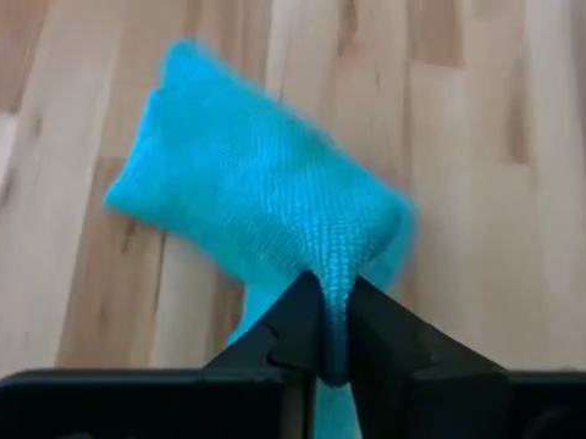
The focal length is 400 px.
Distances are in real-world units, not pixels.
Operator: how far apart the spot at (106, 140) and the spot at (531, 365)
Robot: 10.8 in.
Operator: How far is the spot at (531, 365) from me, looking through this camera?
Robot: 8.9 in.
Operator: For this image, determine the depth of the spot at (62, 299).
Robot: 7.8 in.
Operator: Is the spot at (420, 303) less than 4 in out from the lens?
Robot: No.
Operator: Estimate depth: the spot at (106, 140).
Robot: 8.7 in.
